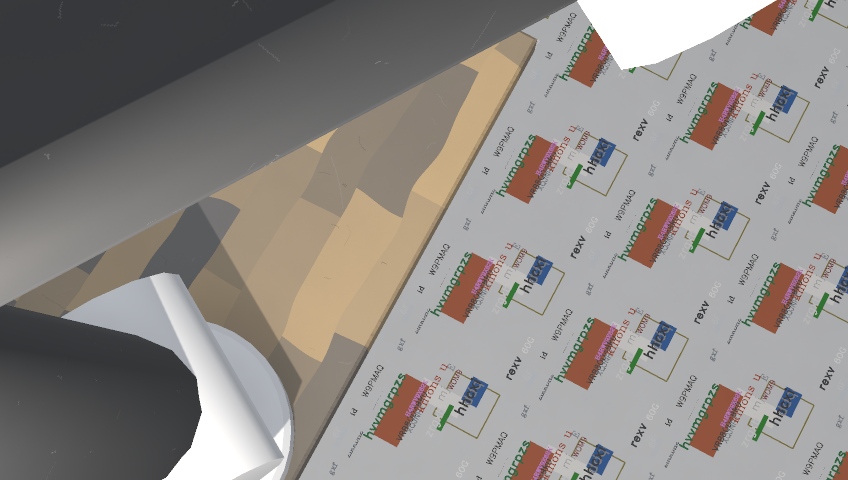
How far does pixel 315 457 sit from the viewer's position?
1.899 metres

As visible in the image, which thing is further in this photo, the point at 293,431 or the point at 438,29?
the point at 293,431

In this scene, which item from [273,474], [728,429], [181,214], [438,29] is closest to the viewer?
[438,29]

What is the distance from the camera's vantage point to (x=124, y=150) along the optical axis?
0.342 m

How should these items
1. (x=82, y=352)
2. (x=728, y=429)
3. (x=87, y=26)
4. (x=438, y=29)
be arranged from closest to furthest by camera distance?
1. (x=87, y=26)
2. (x=438, y=29)
3. (x=82, y=352)
4. (x=728, y=429)

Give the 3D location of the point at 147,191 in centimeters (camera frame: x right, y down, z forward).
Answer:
(-6.2, -1.1, 35.3)

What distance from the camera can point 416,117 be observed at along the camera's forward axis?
3.345 ft

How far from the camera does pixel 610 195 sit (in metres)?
1.964

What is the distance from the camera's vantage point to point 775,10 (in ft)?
6.602

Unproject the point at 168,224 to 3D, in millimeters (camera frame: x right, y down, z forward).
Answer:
(-163, -10, 1005)

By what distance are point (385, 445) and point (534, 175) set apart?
0.382 m

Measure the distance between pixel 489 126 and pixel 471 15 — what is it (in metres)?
0.646

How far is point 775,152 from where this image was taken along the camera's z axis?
1976 mm

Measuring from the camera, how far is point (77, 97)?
0.333m

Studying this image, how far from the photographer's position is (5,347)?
0.540 metres

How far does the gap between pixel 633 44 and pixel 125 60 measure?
0.143 m

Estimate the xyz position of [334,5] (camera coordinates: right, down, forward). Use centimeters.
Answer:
(-2.0, -5.3, 35.4)

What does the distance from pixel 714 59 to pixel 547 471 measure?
0.562m

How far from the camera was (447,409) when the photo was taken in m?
1.911

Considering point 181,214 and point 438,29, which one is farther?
point 181,214

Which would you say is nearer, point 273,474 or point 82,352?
point 82,352

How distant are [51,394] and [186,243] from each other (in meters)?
0.432

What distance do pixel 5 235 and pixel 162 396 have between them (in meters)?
0.399
